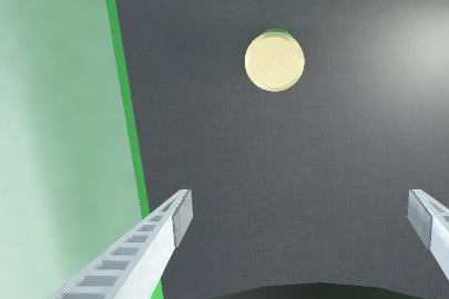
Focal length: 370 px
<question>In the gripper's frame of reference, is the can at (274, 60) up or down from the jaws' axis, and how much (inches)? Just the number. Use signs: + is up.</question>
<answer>1.6</answer>
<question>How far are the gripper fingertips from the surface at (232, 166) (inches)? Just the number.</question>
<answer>13.8</answer>
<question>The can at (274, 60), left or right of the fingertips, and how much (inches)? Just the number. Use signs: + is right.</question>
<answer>-0.7</answer>
